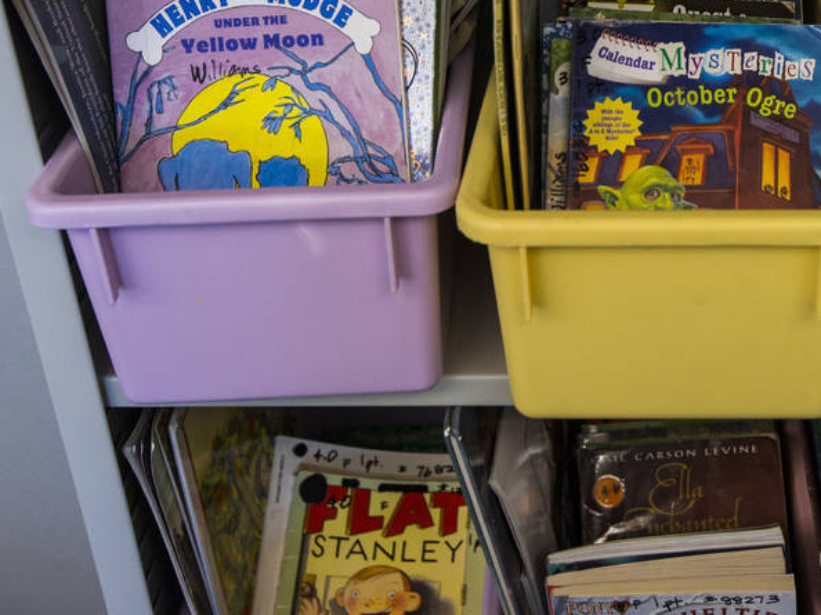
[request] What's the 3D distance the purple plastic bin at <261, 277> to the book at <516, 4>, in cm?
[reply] About 19.2 centimetres apart.
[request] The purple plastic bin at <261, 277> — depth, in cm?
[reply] Close to 89.5 centimetres.
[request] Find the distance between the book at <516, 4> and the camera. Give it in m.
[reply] 0.878 metres or so.
